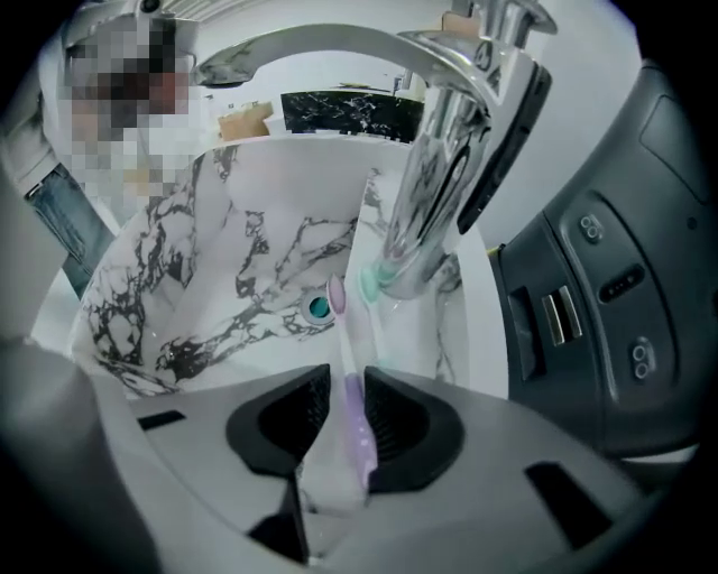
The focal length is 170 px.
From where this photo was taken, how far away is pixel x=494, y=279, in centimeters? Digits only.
10.7
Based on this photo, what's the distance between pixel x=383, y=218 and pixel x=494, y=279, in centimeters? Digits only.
12.7
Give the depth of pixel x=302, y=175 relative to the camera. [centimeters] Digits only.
26.6
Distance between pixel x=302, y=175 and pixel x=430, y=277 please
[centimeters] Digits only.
28.5
